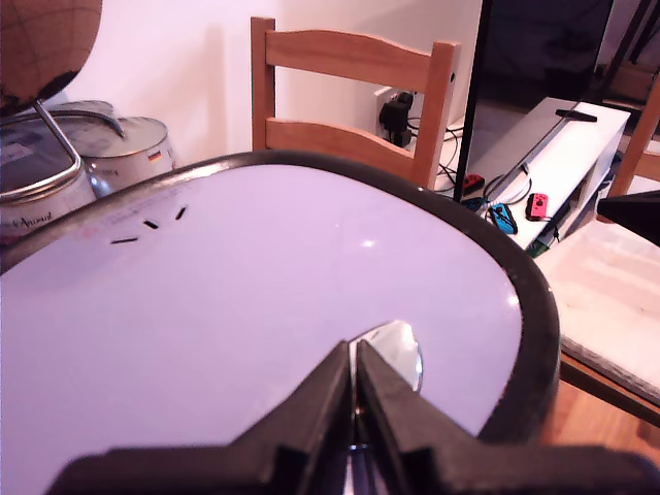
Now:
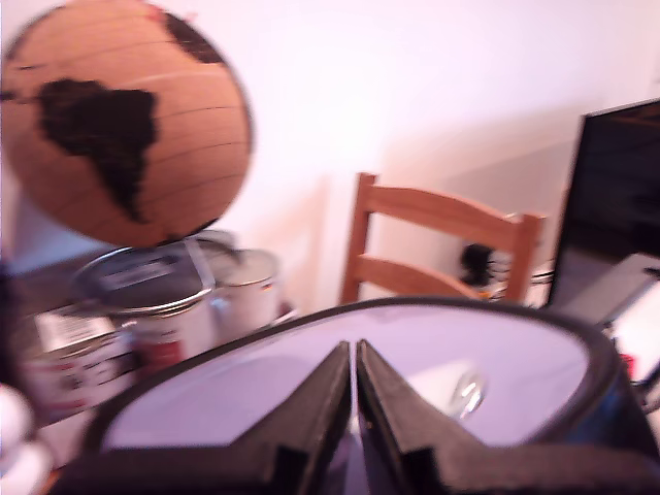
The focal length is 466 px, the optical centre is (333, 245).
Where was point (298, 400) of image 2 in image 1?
on the gripper
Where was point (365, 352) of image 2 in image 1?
on the gripper
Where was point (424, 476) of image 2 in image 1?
on the gripper
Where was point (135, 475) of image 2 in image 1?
on the gripper
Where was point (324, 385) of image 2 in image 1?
on the gripper
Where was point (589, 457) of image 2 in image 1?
on the gripper
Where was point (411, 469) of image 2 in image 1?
on the gripper
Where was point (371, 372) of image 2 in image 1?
on the gripper
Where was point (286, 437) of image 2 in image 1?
on the gripper
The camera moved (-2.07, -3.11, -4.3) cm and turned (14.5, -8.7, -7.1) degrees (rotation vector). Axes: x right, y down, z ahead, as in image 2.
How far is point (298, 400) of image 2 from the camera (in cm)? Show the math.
Same point in image 1: it moves with the camera, so can't triangulate
Depth by eye ≈ 9.5 cm
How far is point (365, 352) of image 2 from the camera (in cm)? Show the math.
Same point in image 1: it moves with the camera, so can't triangulate
Depth by eye ≈ 12.0 cm
